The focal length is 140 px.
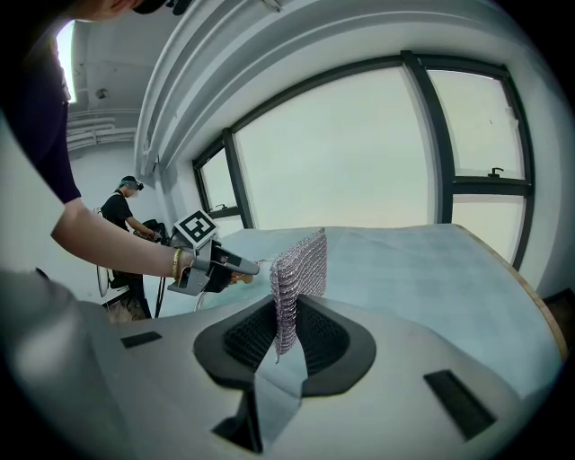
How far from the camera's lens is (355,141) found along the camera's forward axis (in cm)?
76.2

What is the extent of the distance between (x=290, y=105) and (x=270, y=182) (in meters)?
0.703

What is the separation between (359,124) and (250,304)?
3.592 feet

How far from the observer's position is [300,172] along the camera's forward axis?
105.0 cm

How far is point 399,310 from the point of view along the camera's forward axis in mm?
175

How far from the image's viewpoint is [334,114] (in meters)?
0.761

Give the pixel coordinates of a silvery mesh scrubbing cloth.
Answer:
[296,275]

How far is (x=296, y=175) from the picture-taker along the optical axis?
1.078m

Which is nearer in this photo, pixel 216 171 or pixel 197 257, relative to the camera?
pixel 197 257

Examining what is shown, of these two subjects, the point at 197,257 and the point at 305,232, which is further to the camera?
the point at 305,232

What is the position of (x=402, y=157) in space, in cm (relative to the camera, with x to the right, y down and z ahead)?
(73.0, -44.3, 63.4)

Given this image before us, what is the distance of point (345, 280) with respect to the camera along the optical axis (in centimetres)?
29.5

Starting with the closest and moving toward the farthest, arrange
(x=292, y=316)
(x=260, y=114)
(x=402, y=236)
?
(x=292, y=316) < (x=402, y=236) < (x=260, y=114)

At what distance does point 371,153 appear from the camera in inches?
28.90

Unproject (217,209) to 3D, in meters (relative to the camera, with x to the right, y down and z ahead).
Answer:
(-0.990, -0.271, 1.838)

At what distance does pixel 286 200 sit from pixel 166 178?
235.6 cm

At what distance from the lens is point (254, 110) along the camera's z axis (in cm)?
100.3

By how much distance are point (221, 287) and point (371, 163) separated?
1.023 meters
